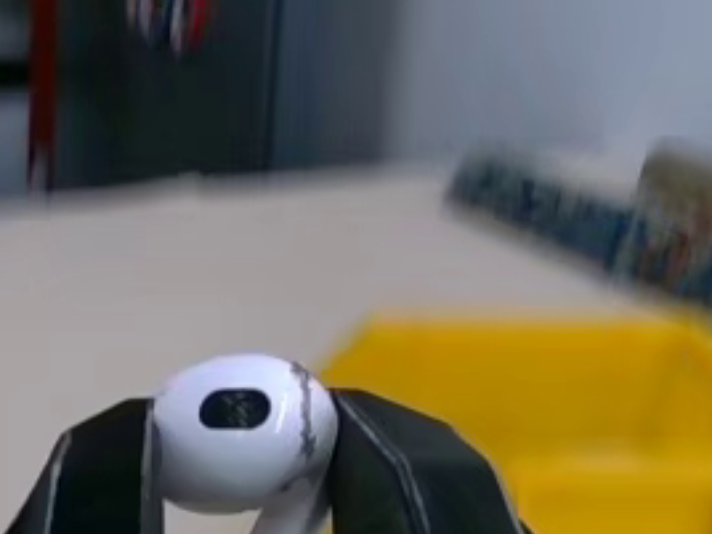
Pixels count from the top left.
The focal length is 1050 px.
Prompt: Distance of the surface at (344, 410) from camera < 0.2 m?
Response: yes

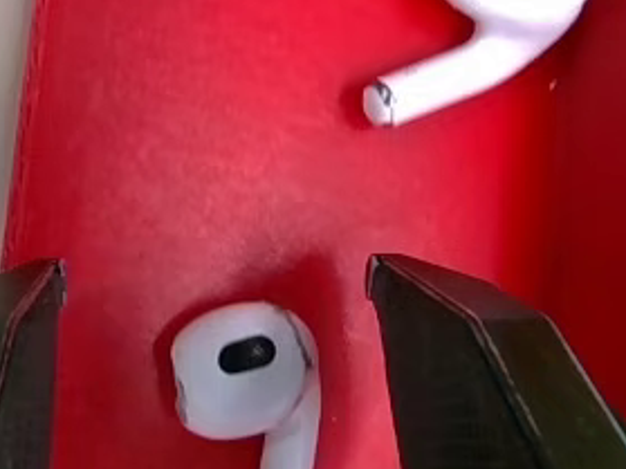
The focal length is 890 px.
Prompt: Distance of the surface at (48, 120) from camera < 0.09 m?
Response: no

